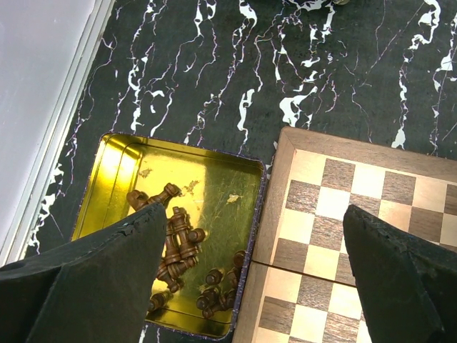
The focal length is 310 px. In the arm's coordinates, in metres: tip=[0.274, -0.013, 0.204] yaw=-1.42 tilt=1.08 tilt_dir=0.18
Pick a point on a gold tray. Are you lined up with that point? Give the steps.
Gold tray: at (138, 163)
Going straight down, the gripper lands at: (265, 225)
Gap right in the image ≈ -0.148 m
Gap up in the image ≈ 0.071 m
Image right, in the arm's axes = (cos(yaw), sin(yaw)) = (cos(-1.42), sin(-1.42)) = (0.150, -0.989)
Image up, in the arm's axes = (-sin(yaw), cos(yaw)) = (0.989, 0.150)
Move = gap right × image right + gap up × image up = -0.148 × (0.150, -0.989) + 0.071 × (0.989, 0.150) = (0.048, 0.157) m
Target = tip + move = (0.274, -0.013) + (0.048, 0.157) = (0.322, 0.144) m
Length of the move = √(0.048² + 0.157²) = 0.164 m
Lined up (within 0.02 m)? 0.164 ≥ 0.02, so no
